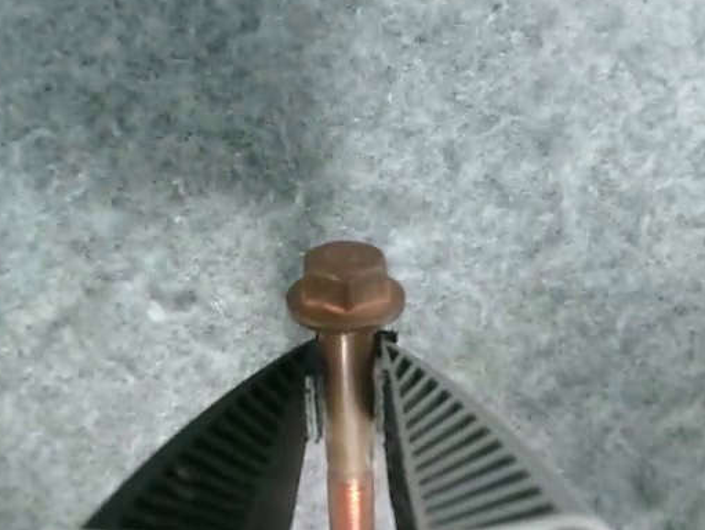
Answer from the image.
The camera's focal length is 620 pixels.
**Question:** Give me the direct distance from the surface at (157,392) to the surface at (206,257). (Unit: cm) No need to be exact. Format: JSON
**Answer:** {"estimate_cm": 4}

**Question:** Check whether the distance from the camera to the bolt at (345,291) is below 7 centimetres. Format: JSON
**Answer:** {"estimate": false}

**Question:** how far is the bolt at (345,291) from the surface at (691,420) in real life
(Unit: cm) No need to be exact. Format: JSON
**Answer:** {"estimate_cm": 13}

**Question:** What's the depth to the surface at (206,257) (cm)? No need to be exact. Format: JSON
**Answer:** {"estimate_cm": 16}

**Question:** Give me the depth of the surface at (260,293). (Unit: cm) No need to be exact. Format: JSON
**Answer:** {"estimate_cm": 16}

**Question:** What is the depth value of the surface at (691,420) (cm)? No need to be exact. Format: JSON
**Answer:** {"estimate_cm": 19}

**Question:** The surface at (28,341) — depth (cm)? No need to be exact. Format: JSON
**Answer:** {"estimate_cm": 16}

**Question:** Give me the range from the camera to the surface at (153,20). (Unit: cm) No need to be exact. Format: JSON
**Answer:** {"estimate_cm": 16}

